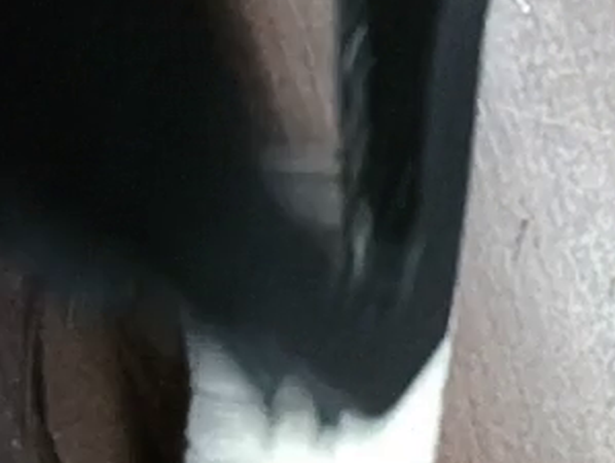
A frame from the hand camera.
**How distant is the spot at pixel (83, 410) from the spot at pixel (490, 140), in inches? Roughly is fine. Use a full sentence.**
The distance separating the spot at pixel (490, 140) and the spot at pixel (83, 410) is roughly 3 inches.

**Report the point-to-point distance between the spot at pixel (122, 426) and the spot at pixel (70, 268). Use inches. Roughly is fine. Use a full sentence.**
The spot at pixel (122, 426) and the spot at pixel (70, 268) sit about 1 inch from each other.

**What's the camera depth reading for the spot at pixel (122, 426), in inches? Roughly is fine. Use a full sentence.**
The spot at pixel (122, 426) appears at a camera distance of 4 inches.

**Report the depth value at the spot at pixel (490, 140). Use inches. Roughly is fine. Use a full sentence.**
The distance between the lens and the spot at pixel (490, 140) is 4 inches.

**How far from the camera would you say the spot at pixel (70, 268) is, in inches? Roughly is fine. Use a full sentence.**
Measured from the camera, the spot at pixel (70, 268) is 4 inches away.

